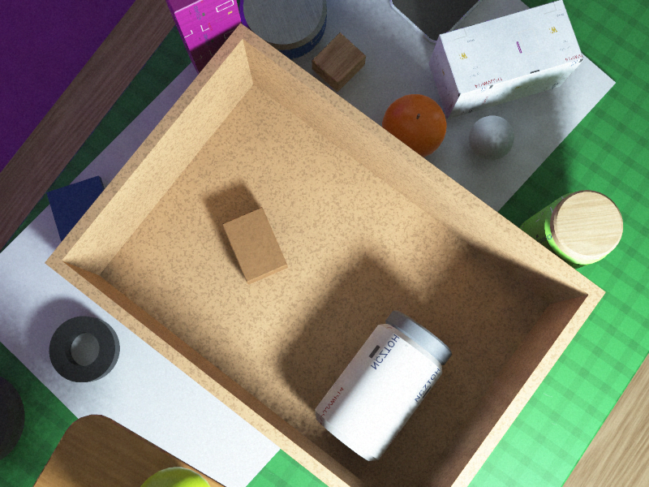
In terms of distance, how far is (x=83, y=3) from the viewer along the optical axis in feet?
4.488

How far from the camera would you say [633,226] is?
2.657ft

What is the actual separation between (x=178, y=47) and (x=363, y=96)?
7.61 inches

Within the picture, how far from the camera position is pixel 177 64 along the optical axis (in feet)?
2.722

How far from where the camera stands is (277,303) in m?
0.791

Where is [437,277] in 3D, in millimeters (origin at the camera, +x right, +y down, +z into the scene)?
(109, 32, 796)

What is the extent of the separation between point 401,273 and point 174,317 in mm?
221

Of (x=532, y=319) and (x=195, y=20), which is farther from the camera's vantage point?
(x=532, y=319)

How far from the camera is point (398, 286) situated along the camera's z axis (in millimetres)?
794

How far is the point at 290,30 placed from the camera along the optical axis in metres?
0.796

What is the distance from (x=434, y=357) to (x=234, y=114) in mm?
307

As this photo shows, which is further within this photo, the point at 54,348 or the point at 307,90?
the point at 54,348

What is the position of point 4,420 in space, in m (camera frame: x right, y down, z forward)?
(-0.288, 0.160, 0.745)

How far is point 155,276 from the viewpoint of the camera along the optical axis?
2.604 ft

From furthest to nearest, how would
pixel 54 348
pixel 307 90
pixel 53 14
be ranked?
pixel 53 14
pixel 54 348
pixel 307 90

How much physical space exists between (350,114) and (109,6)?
0.905 metres

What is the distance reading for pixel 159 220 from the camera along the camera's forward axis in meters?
0.802
